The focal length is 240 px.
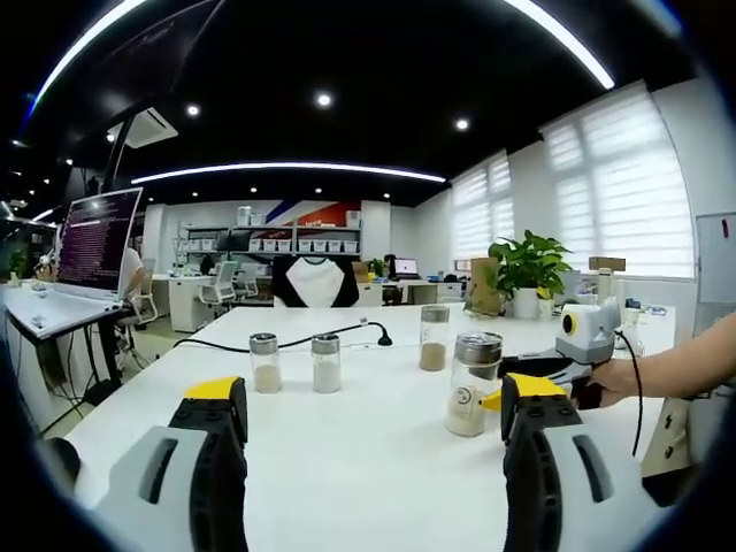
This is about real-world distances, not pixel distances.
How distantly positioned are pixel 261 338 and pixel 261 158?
4.274 meters

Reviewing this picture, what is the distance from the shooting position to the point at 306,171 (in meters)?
4.391

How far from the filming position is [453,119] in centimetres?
256.6

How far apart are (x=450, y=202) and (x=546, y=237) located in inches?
92.92

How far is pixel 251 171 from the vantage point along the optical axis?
160.72 inches

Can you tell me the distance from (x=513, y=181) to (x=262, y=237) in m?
4.907

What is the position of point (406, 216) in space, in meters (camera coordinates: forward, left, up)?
(5.816, -0.734, 1.384)

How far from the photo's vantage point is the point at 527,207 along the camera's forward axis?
2.487m

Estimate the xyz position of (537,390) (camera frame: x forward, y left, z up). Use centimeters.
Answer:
(8.1, -7.2, -5.2)

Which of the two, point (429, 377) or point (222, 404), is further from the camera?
point (429, 377)

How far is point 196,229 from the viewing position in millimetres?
4459

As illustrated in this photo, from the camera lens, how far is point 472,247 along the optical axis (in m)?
3.705

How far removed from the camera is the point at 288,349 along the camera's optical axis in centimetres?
52.4

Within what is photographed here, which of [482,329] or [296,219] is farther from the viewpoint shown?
[296,219]

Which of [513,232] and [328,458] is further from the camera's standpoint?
[513,232]

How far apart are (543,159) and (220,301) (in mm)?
4366

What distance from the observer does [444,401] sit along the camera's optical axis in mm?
311
